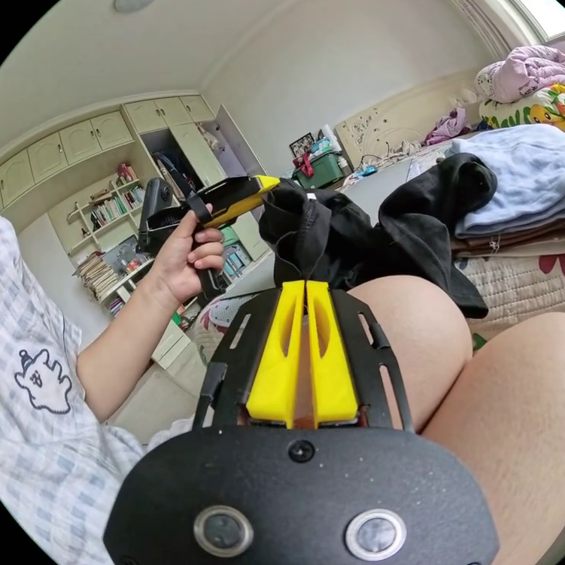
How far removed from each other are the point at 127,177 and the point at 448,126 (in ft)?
13.381

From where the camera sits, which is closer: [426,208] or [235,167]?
[426,208]

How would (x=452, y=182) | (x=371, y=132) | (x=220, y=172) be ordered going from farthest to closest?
(x=220, y=172) > (x=371, y=132) > (x=452, y=182)

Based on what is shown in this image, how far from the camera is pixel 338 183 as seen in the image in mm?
2297

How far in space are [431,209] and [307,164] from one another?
8.594 feet

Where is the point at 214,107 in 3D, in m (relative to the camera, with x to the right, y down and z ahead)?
(-1.236, -3.020, 2.898)

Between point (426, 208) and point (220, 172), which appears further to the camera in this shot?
point (220, 172)

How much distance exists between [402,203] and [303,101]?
3.135 m

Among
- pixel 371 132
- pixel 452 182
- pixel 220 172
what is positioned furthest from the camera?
pixel 220 172

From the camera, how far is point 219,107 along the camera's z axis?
2.870 m

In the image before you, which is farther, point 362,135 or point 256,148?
point 256,148

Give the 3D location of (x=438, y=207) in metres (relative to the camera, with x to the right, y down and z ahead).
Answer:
(0.239, -0.119, 0.263)

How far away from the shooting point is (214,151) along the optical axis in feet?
10.364

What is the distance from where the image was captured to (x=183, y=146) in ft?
8.535

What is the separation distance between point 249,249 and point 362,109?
8.171 feet

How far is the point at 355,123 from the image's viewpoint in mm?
2175

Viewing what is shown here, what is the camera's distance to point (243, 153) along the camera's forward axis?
3.183m

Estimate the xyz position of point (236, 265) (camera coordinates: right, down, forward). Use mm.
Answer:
(-657, -248, 3020)

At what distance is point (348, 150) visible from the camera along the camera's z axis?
2.390m

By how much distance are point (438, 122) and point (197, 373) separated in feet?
11.648

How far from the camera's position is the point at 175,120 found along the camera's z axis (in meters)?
2.500

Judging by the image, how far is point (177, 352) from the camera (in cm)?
226.0

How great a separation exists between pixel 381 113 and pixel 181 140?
2.751 metres
